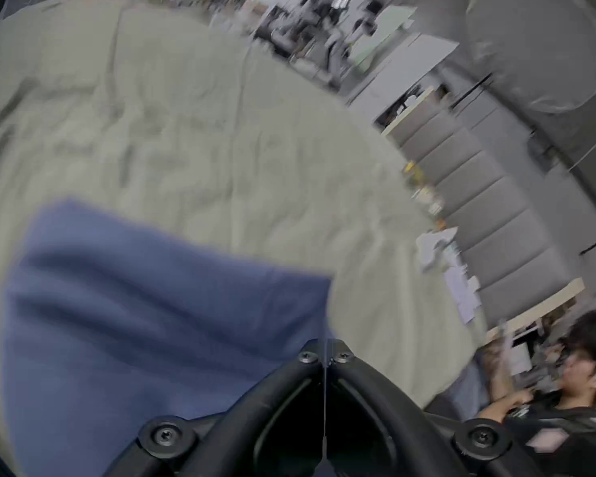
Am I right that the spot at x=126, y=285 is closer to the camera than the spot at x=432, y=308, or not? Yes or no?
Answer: yes
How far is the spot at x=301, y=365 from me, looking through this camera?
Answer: Its depth is about 8.3 cm.
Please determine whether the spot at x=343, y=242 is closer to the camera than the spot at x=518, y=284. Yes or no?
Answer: yes
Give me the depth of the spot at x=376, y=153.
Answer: About 69.2 cm from the camera.
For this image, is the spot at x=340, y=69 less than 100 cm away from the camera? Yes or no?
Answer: no
